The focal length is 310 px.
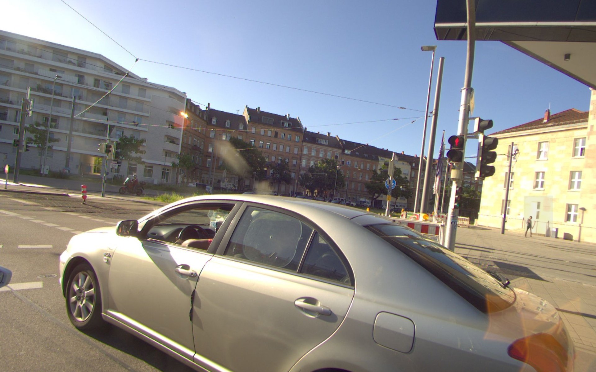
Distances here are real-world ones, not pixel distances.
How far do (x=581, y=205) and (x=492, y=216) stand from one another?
10.7m

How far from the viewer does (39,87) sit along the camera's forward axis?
172 ft

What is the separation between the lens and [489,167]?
588 cm

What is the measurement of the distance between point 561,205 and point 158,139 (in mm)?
63531

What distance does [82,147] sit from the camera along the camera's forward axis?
55.4 m

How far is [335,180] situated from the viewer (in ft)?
236

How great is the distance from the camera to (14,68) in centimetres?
5116

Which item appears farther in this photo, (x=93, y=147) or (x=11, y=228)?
(x=93, y=147)

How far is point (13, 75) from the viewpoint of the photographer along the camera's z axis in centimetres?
5130

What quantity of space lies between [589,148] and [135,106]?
67.6 m

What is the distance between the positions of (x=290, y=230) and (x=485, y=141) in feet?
16.1

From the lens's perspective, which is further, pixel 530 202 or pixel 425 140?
pixel 530 202

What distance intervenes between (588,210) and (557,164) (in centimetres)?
653

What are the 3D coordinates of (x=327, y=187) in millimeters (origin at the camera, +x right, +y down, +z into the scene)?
(7089, -1768, 77670)

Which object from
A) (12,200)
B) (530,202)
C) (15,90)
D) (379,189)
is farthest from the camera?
(379,189)

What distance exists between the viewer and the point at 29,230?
724 cm

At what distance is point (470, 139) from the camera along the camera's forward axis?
6385 millimetres

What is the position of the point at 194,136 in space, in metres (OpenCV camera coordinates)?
(-24.31, -12.93, 70.96)

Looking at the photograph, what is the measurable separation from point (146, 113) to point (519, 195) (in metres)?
62.5

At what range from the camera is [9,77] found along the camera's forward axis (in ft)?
169

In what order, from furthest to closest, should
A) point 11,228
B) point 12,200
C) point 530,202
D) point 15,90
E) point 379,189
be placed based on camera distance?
point 379,189 → point 15,90 → point 530,202 → point 12,200 → point 11,228

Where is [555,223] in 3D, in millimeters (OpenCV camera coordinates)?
(28997, 3120, 34638)

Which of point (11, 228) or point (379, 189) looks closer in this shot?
point (11, 228)
